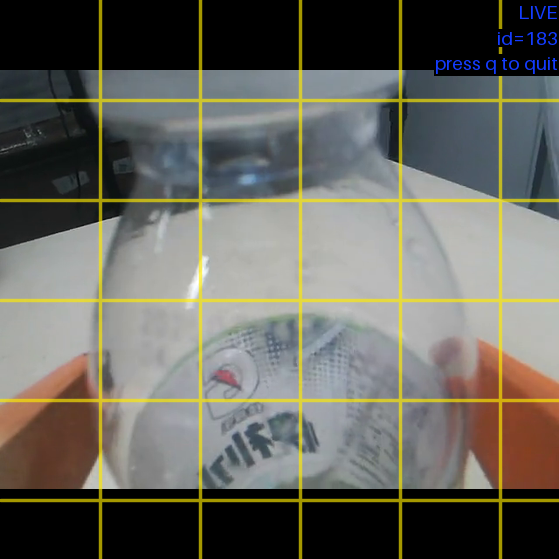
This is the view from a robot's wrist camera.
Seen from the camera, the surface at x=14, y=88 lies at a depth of 136.5 centimeters.
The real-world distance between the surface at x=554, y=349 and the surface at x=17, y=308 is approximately 45.5 centimeters.
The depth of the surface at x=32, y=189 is 145.6 centimeters.
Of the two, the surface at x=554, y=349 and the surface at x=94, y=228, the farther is the surface at x=94, y=228.
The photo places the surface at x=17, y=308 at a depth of 42.0 centimeters.
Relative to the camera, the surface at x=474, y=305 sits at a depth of 33.9 centimeters.
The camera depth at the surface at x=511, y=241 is 41.4 centimeters.
